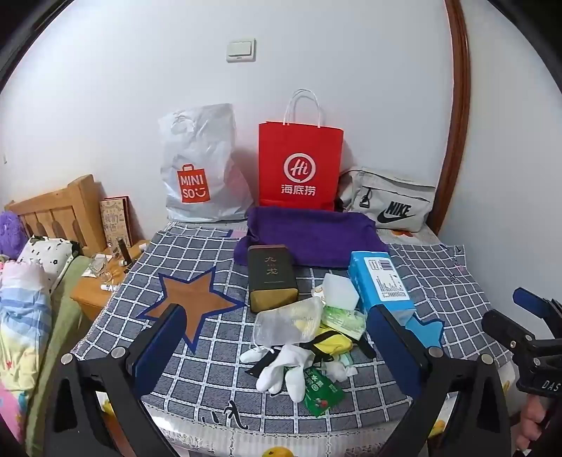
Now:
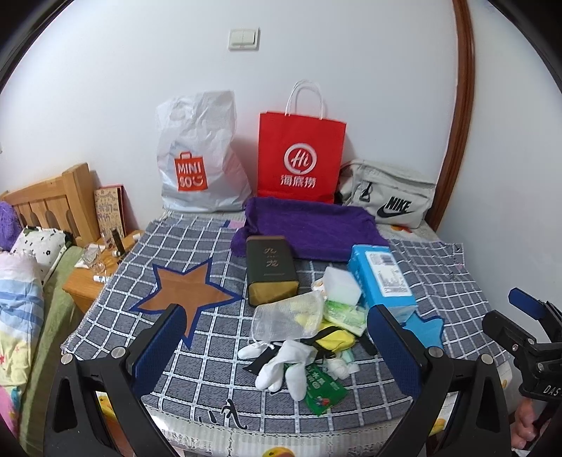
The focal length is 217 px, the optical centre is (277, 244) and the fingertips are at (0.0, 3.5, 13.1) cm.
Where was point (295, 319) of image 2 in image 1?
[294, 325]
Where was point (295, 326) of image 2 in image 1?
[295, 330]
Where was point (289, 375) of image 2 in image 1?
[289, 378]
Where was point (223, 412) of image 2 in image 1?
[226, 412]
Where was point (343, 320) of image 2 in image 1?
[341, 325]
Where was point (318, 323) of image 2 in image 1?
[316, 328]
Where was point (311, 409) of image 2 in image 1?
[310, 411]
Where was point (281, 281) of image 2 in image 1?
[280, 288]
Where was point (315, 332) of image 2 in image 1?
[313, 337]
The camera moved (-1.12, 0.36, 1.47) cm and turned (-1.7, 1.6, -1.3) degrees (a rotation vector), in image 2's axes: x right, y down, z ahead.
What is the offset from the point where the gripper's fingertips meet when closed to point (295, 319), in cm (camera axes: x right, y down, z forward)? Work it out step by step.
In image 1: (294, 325)
Lens distortion: small
Corrected for the turn = (294, 325) rotated by (1.7, -1.6, 1.3) degrees = (286, 318)
Disparity in x = 286 − 295 = -9 px, too small to triangulate
Depth ≈ 28.9 cm
Right of the camera ≈ 2.5 cm
Down from the camera ≈ 10.6 cm
Offset = (right, down, depth) − fingertips = (2.5, 10.6, 28.9) − (0.0, 3.5, 13.1) = (2.5, 7.1, 15.8) cm
If I closed now, would that point be between the fingertips? no
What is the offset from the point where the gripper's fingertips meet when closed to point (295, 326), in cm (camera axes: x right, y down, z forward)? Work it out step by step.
In image 1: (295, 330)
Lens distortion: small
Corrected for the turn = (295, 330) rotated by (1.7, -1.6, 1.3) degrees = (287, 323)
Disparity in x = 287 − 295 = -8 px, too small to triangulate
Depth ≈ 27.9 cm
Right of the camera ≈ 2.5 cm
Down from the camera ≈ 11.1 cm
Offset = (right, down, depth) − fingertips = (2.5, 11.1, 27.9) − (0.0, 3.5, 13.1) = (2.5, 7.6, 14.8) cm
If I closed now, would that point be between the fingertips? no
